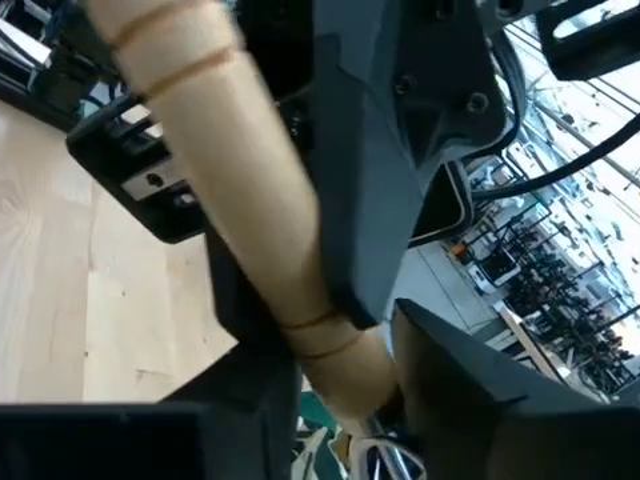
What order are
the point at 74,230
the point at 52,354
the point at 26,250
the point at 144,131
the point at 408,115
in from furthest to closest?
the point at 74,230 > the point at 26,250 > the point at 52,354 > the point at 144,131 > the point at 408,115

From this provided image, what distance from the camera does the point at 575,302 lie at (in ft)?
13.18

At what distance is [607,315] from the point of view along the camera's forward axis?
3868mm

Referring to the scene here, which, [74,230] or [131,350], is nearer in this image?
[131,350]

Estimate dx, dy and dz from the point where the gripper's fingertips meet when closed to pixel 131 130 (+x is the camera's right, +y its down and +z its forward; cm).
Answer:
(-7.5, -5.9, 4.4)

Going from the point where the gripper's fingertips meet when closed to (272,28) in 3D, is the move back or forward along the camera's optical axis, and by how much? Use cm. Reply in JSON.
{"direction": "forward", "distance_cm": 2.3}

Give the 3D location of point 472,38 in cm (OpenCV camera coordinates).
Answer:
(3.8, -5.1, 11.0)

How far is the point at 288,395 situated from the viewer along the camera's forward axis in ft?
0.25

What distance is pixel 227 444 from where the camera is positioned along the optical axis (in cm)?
4.1

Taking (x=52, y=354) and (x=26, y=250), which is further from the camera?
(x=26, y=250)

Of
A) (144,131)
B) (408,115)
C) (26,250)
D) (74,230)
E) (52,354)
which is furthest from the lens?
(74,230)

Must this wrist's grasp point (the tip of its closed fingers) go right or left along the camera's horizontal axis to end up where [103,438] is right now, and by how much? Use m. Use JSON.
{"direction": "left", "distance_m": 0.024}

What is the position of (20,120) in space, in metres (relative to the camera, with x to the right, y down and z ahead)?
(-0.346, -0.138, 0.482)

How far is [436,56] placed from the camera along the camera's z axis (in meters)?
0.11

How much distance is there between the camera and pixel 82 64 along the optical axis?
19.29 inches

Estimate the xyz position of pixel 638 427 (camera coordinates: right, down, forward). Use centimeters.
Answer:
(2.7, 1.6, 3.7)

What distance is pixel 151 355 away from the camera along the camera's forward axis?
1.339 ft

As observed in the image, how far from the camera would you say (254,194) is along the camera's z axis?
7.3cm

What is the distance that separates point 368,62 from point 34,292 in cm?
37.9

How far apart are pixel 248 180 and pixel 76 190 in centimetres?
48.7

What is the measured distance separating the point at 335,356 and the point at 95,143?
0.12m

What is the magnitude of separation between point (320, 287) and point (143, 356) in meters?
0.38

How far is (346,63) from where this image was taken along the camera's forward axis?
86mm

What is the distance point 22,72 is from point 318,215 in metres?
0.59

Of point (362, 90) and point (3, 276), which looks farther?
point (3, 276)

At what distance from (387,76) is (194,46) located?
0.04 m

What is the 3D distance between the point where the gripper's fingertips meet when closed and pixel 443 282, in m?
4.98
